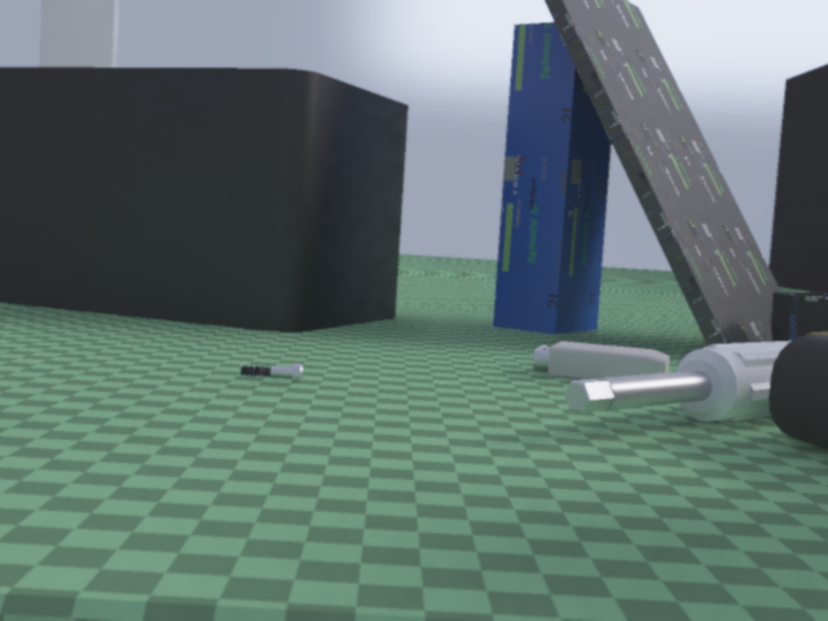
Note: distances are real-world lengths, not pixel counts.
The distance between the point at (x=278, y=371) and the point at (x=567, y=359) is 4.4 inches.
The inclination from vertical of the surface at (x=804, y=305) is 1°.
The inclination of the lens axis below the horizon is 4°.
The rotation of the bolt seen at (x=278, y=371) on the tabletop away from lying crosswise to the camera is 4°.
